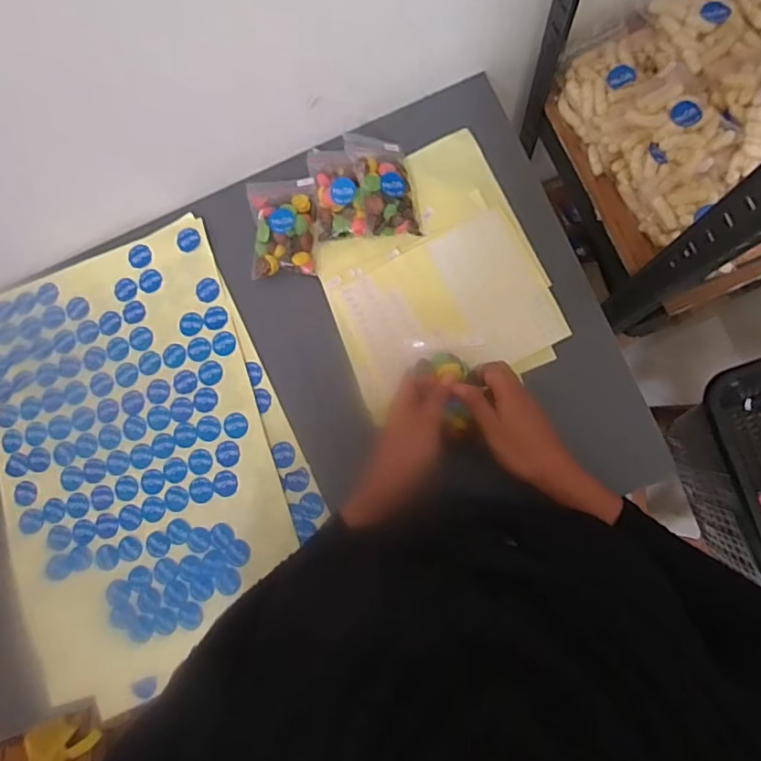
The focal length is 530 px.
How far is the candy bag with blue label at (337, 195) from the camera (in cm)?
58.8
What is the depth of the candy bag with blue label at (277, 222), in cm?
59.8
